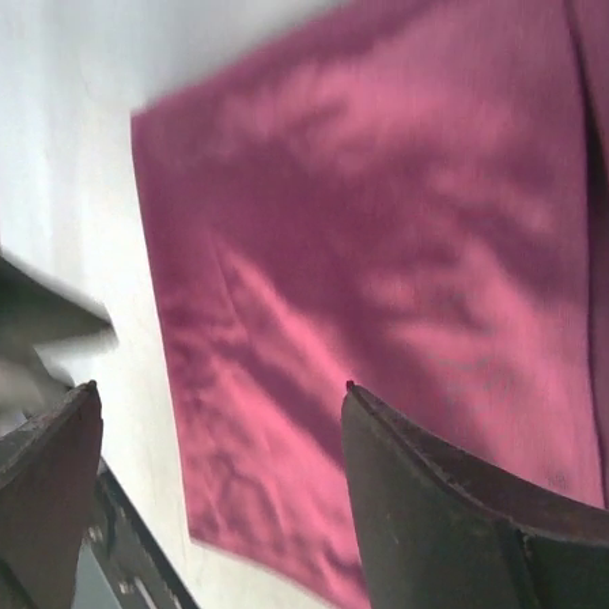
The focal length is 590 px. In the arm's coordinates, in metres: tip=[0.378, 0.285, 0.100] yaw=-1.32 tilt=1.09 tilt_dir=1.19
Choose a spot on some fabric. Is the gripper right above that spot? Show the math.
Fabric: at (396, 196)
Going straight down, the gripper lands at: (436, 332)
Offset right in the picture ≈ -0.020 m
Offset up in the picture ≈ 0.042 m
Picture right, in the arm's axes = (cos(yaw), sin(yaw)) = (cos(-1.32), sin(-1.32)) = (0.248, -0.969)
Picture up, in the arm's axes = (-sin(yaw), cos(yaw)) = (0.969, 0.248)
Move = offset right × picture right + offset up × picture up = -0.020 × (0.248, -0.969) + 0.042 × (0.969, 0.248) = (0.036, 0.030) m
New position = tip + move = (0.378, 0.285) + (0.036, 0.030) = (0.414, 0.315) m
Distance to move = √(0.036² + 0.030²) = 0.047 m
Lined up (within 0.02 m)? 0.047 ≥ 0.02, so no
